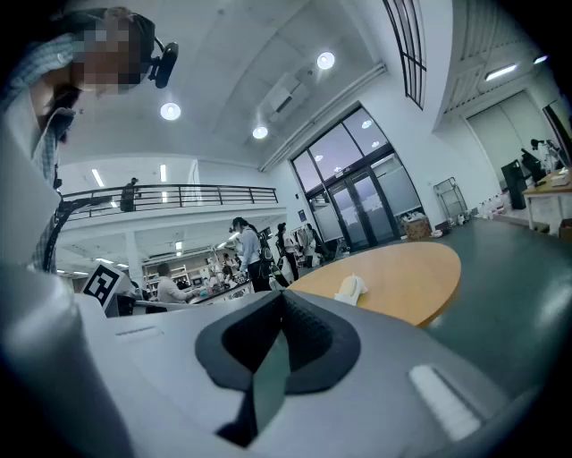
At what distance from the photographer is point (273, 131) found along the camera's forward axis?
3.92 metres

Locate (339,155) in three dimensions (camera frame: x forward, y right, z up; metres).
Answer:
(3.625, 1.577, 2.102)

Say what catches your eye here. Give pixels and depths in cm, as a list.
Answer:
- soap (351, 287): 46.5 cm

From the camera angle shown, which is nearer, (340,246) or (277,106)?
(277,106)

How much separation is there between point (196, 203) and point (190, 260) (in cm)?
340.7

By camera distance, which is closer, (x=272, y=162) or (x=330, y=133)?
(x=330, y=133)

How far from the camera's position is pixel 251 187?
14.289ft

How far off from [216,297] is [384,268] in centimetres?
140.9

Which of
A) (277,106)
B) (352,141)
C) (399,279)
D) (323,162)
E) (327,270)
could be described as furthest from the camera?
(323,162)

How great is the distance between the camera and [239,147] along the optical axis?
4.41 m

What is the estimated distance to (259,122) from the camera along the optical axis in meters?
3.47

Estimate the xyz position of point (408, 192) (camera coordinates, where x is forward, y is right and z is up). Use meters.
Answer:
(2.562, 2.964, 0.793)

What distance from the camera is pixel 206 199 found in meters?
3.45

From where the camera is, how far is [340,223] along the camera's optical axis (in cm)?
390.3

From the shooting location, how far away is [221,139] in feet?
12.90

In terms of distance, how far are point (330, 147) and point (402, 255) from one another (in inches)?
164.30

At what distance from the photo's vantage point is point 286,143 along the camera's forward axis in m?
4.04

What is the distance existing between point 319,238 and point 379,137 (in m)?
3.34
